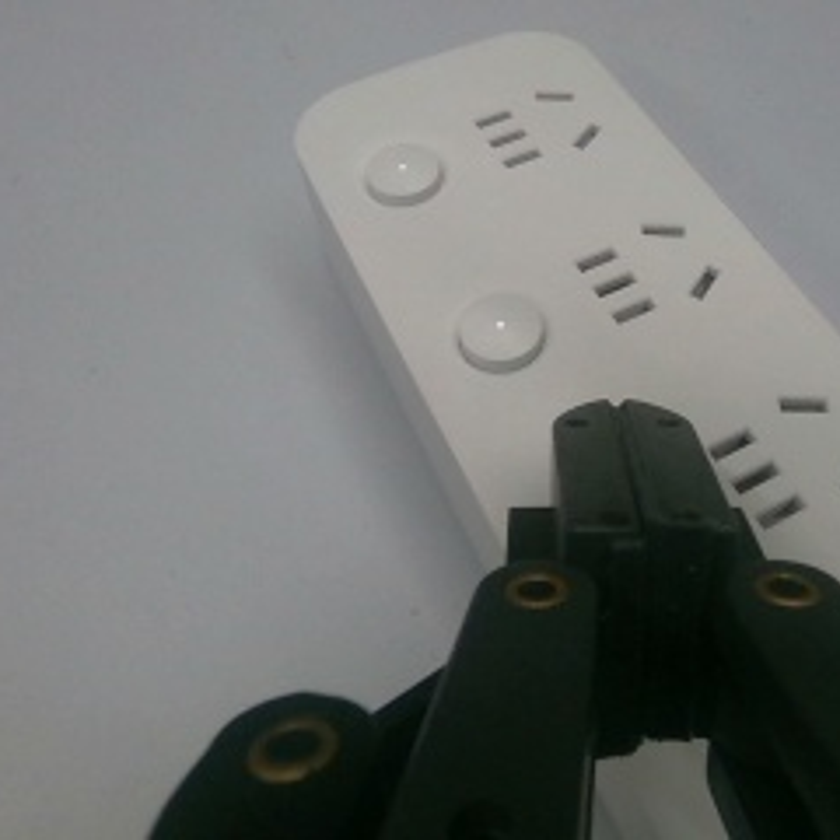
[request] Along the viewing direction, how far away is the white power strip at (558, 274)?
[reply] 5.3 inches
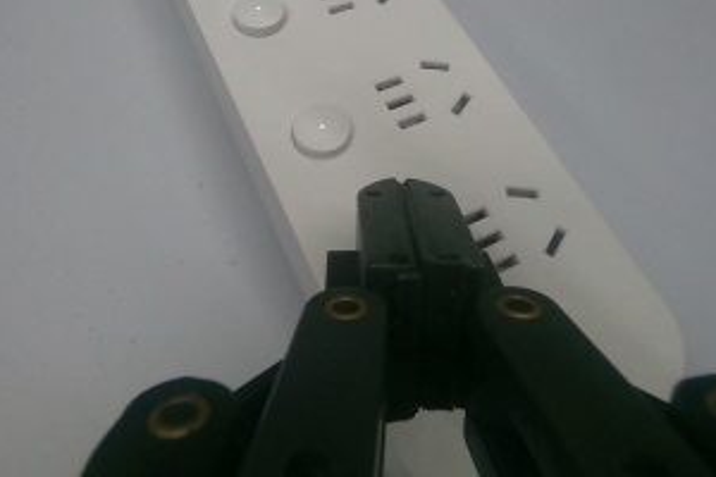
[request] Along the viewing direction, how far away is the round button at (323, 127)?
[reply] 5.0 inches
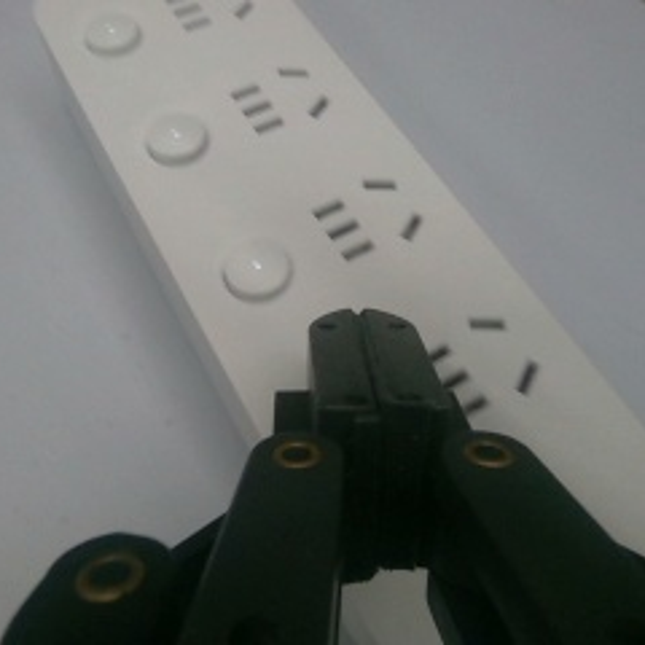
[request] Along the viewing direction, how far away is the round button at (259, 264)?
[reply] 5.0 inches
